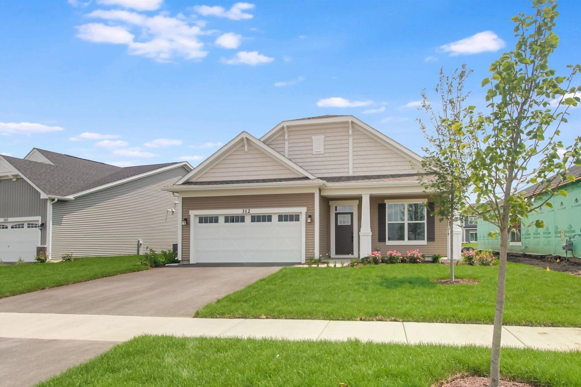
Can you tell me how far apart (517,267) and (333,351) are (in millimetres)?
10497

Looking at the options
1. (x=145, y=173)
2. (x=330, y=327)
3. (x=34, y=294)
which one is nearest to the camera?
(x=330, y=327)

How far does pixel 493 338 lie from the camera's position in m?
4.17

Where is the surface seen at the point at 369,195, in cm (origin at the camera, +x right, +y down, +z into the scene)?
(316, 8, 1797)

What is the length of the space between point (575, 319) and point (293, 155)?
545 inches

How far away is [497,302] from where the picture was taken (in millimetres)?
4126

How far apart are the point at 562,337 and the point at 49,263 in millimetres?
19802

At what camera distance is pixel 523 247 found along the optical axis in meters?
25.6

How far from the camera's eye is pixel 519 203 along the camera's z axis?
155 inches

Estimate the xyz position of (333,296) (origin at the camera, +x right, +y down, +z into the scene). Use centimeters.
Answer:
(96, 230, 1011)

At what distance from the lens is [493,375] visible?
4.20m

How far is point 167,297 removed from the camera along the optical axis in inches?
449

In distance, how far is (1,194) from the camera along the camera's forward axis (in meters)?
22.5

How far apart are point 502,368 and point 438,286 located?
581 cm

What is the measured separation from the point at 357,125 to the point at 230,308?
11.8 metres

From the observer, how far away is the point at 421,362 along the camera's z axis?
17.3ft

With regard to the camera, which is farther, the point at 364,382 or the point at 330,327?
the point at 330,327

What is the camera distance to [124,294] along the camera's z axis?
39.4 feet

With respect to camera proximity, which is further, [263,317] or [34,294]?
[34,294]

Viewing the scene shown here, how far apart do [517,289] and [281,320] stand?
18.3 feet

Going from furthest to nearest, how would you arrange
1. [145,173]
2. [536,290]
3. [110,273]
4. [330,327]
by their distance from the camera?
[145,173]
[110,273]
[536,290]
[330,327]

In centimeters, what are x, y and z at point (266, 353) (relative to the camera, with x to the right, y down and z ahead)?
(-32, 210, 593)

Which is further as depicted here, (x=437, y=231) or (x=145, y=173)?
(x=145, y=173)
